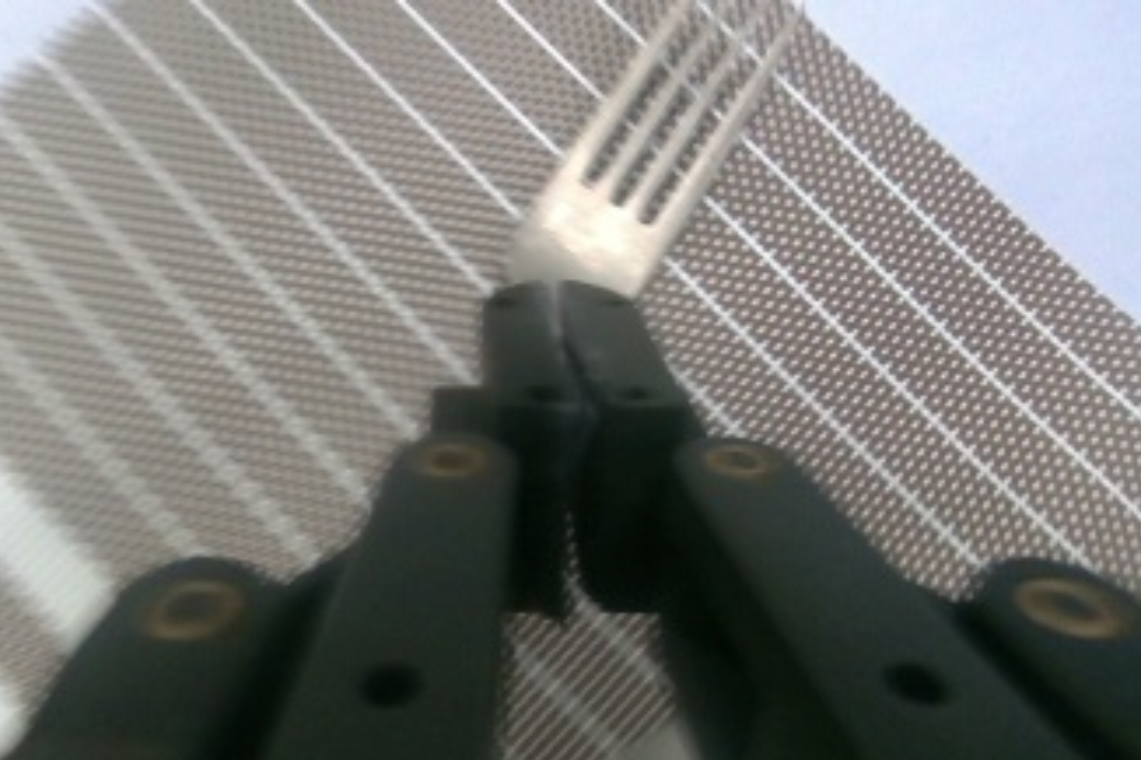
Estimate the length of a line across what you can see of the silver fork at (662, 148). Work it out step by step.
Actual size ≈ 2.2 cm
Endpoints: (599, 107), (708, 178)
Apparent size = √((708 - 599)² + (178 - 107)²) = 130 px
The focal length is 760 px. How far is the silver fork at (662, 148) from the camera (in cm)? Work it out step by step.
Depth = focal length × actual size / apparent size = 760 × 2.2 / 130 = 12.9 cm
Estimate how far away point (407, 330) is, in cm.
12.5
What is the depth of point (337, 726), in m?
0.050
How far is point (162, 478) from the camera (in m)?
0.120
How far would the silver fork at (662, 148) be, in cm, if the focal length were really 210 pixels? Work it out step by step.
Depth = focal length × actual size / apparent size = 210 × 2.2 / 130 = 3.6 cm
